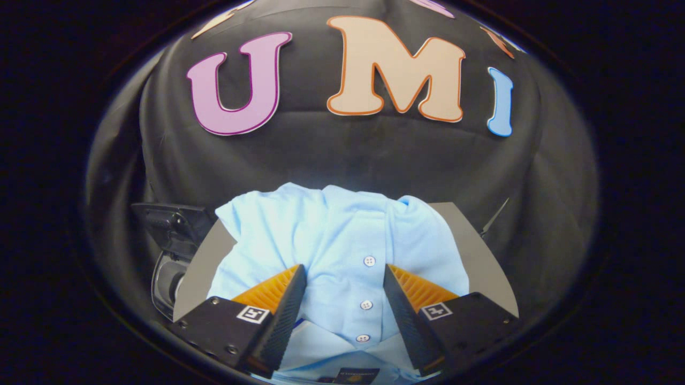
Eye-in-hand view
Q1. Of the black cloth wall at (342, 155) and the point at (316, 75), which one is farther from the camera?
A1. I think the black cloth wall at (342, 155).

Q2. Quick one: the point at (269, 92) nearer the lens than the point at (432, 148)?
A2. yes

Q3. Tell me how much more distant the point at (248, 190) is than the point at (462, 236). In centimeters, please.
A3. 24.6 centimetres more distance.

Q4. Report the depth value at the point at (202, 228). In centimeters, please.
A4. Roughly 23.4 centimetres.

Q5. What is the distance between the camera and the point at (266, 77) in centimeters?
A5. About 23.6 centimetres.

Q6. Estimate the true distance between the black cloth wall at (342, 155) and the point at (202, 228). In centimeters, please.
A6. My estimate is 34.0 centimetres.

